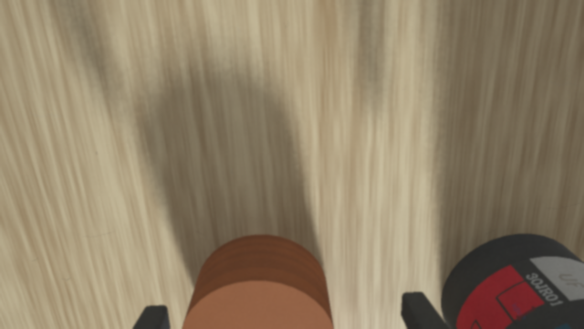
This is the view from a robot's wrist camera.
A straight line from the surface at (243, 294) to the surface at (569, 144) would be 12 cm long.
A straight line from the cylinder @ (260, 287) to the surface at (437, 137) would be 7 cm long.
A straight line from the surface at (457, 86) to the surface at (177, 317) would be 13 cm long.
A straight line from the surface at (158, 38) to the surface at (26, 299) would be 11 cm long.
From where the picture was taken, the surface at (158, 38) is about 12 cm away.
In this image, the depth of the cylinder @ (260, 287) is roughly 12 cm.
Seen from the camera, the surface at (177, 317) lies at a depth of 16 cm.
The distance from the camera to the surface at (437, 137) is 13 cm.
